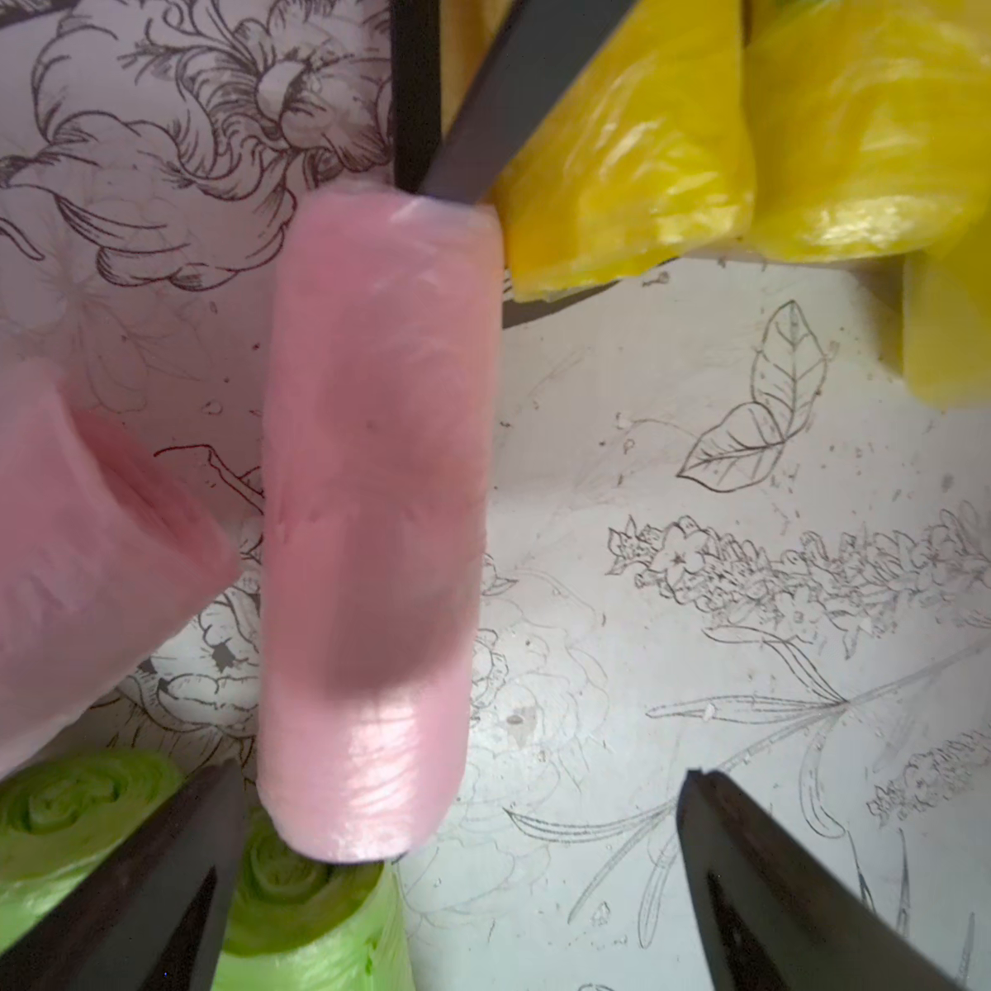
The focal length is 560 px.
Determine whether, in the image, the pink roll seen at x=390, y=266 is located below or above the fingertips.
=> above
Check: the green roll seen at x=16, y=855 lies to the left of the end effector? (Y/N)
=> Y
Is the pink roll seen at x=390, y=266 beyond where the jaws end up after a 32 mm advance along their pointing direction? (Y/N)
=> Y
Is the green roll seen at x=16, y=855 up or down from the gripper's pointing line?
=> down
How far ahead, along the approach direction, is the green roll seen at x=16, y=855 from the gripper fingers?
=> 6 mm
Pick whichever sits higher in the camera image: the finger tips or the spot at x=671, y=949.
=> the finger tips
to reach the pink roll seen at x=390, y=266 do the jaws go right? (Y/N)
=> N
